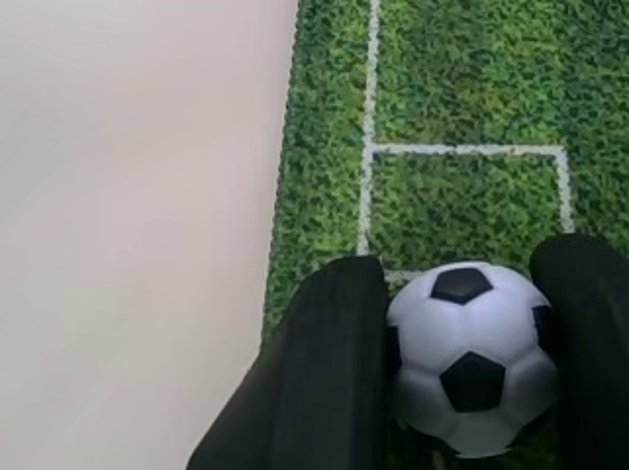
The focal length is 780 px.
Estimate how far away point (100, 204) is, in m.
0.119
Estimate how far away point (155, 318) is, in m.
0.110
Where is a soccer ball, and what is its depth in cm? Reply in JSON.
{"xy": [477, 357], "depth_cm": 8.0}
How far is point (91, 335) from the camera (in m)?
0.109
